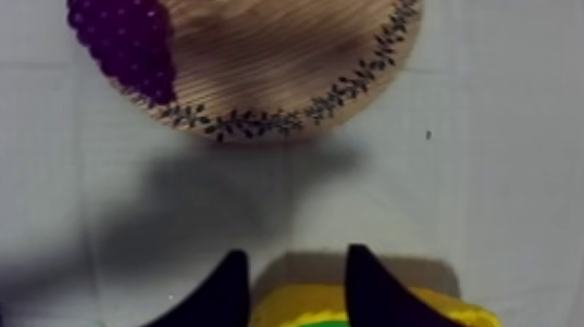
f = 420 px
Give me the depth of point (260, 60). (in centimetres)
Approximately 32.8 centimetres.
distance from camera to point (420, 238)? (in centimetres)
Somewhere near 37.4 centimetres.
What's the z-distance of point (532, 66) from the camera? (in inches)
About 14.9 inches.
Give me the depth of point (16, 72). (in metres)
It's roughly 0.293 metres from the lens.
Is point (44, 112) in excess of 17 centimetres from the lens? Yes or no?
yes
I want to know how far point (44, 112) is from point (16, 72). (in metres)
I get 0.044 metres.
